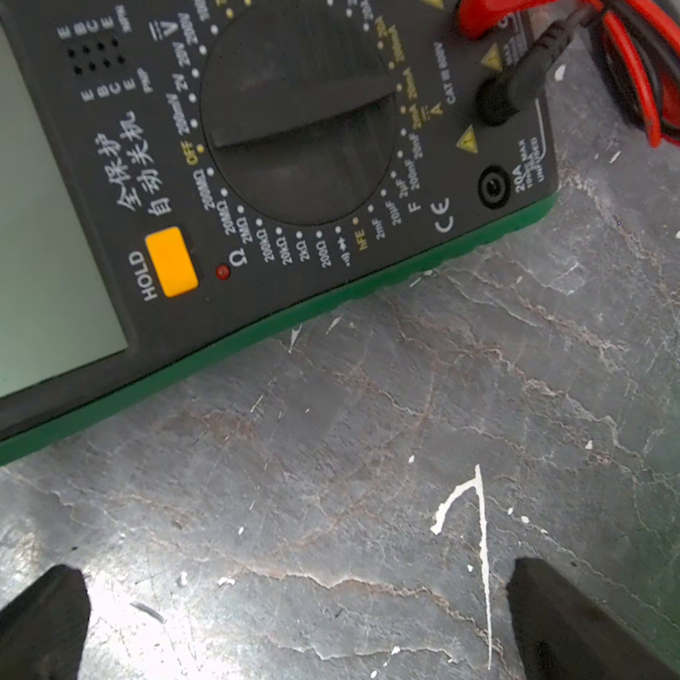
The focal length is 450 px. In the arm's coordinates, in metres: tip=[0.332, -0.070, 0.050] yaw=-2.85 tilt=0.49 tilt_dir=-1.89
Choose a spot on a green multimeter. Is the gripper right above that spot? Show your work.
Green multimeter: pixel (63, 170)
Where the gripper would land: (259, 512)
Offset right in the image ~ -0.044 m
Offset up in the image ~ 0.081 m
Image right, in the arm's axes = (cos(yaw), sin(yaw)) = (cos(-2.85), sin(-2.85)) = (-0.958, -0.287)
Image up, in the arm's axes = (-sin(yaw), cos(yaw)) = (0.287, -0.958)
Move = offset right * image right + offset up * image up = -0.044 * (-0.958, -0.287) + 0.081 * (0.287, -0.958) = (0.065, -0.065) m
Goal = tip + move = (0.332, -0.070) + (0.065, -0.065) = (0.397, -0.135) m
Distance to move = sqrt(0.065**2 + (-0.065)**2) = 0.092 m
Lined up (within 0.02 m)? 0.092 >= 0.02, so no
